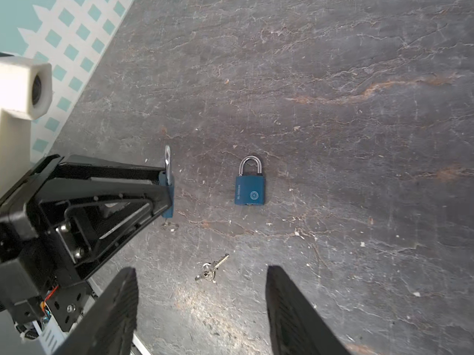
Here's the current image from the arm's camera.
(1) Quick check: width of the small padlock @ (249, 184)? Write numbers in words.
Solution: four centimetres
(2) The small padlock @ (249, 184) from the small key @ (209, 267), distance? Write numbers in words.
Solution: eleven centimetres
(3) How far does the small padlock @ (249, 184) extend at its longest? Write numbers in words.
Solution: seven centimetres
(4) Camera distance of the small key @ (209, 267)? Write numbers in words.
Solution: thirty-three centimetres
